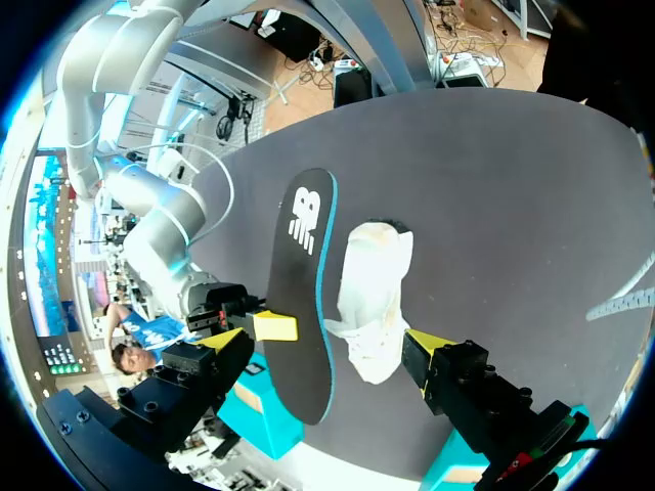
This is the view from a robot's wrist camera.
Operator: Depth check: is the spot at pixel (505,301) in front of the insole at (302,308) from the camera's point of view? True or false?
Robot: False.
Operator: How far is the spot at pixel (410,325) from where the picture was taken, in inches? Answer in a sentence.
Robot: The spot at pixel (410,325) lies at roughly 13.8 inches from the camera.
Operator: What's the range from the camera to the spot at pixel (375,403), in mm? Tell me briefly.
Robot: The spot at pixel (375,403) sits 385 millimetres from the camera.
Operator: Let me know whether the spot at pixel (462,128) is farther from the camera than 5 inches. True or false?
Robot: True.
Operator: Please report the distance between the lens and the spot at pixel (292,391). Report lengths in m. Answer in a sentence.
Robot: From the lens, the spot at pixel (292,391) is about 0.190 metres away.
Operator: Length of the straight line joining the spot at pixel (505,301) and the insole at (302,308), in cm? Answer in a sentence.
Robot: A straight line from the spot at pixel (505,301) to the insole at (302,308) would be 32.6 centimetres long.
